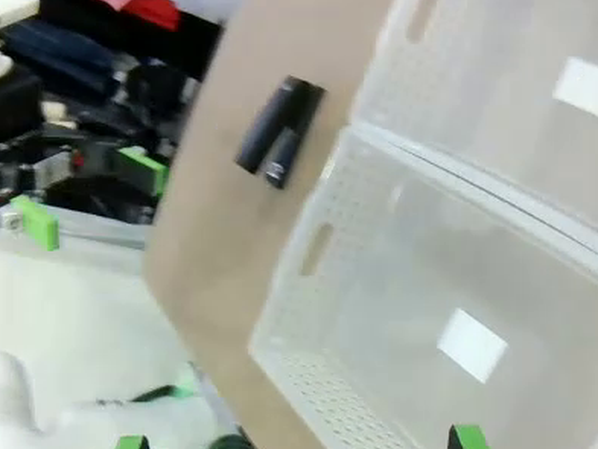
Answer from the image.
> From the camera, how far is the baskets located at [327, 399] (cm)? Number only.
43.3
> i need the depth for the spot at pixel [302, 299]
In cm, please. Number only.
46.9
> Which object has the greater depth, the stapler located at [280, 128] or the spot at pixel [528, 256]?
stapler located at [280, 128]
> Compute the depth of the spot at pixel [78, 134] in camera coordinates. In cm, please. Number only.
39.1
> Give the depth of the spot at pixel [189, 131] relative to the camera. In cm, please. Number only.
78.4
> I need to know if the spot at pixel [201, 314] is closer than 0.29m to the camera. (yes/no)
No
